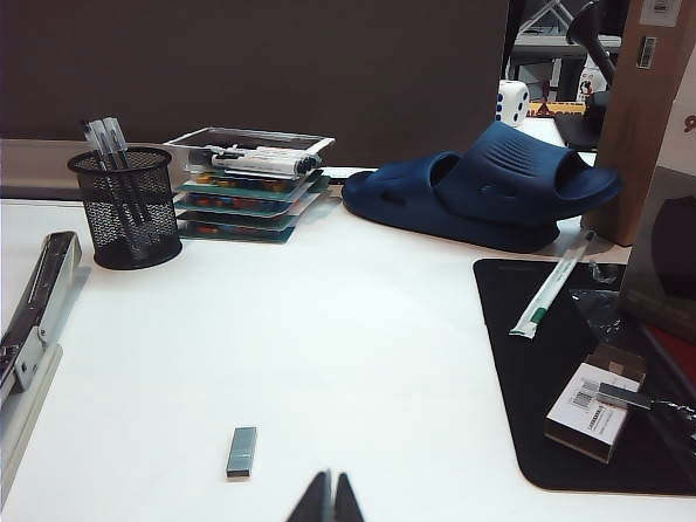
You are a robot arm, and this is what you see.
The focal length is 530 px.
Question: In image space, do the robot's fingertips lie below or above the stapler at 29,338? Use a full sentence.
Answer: In the 2D image, the robot's fingertips are below the stapler at 29,338.

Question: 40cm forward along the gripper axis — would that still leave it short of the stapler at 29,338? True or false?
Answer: False.

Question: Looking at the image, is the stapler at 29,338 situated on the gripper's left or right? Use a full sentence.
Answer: With respect to the fingers, the stapler at 29,338 is located on the left.

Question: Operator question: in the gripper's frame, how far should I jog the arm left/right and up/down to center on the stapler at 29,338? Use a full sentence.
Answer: The in-plane displacement from the gripper axis to the stapler at 29,338 amounts to 23.6cm left and 14.4cm down.

